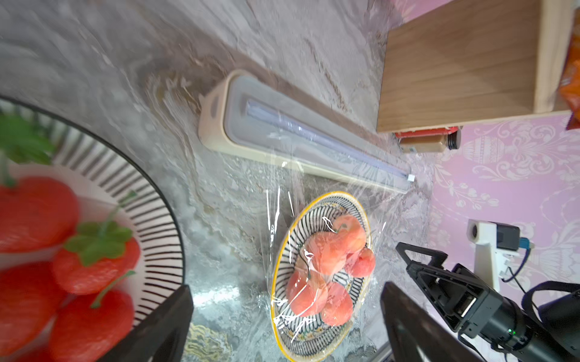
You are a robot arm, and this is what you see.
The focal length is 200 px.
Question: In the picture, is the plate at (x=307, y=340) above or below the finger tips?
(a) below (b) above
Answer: a

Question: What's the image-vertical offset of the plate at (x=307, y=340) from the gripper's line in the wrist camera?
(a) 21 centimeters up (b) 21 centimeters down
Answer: b

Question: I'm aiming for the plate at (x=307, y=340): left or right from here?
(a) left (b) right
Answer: b

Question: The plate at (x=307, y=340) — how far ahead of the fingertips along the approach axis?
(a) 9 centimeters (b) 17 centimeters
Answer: a

